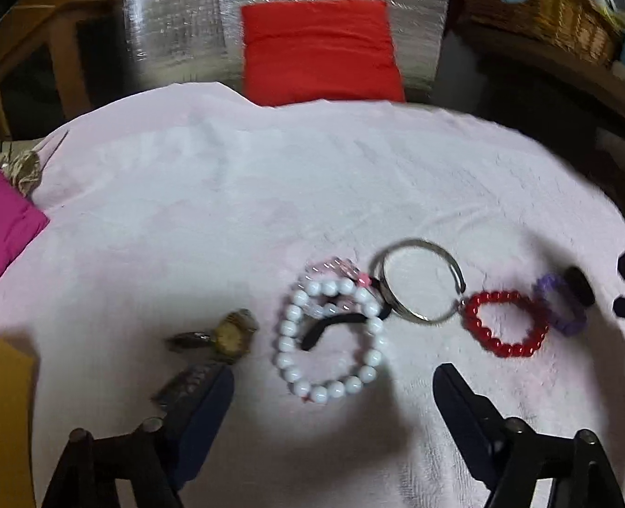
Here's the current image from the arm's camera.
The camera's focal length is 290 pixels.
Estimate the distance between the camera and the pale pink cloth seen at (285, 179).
0.277 m
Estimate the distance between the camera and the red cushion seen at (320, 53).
0.583 m
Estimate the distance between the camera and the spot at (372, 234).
0.215 m
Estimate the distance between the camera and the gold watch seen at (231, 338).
0.159 m
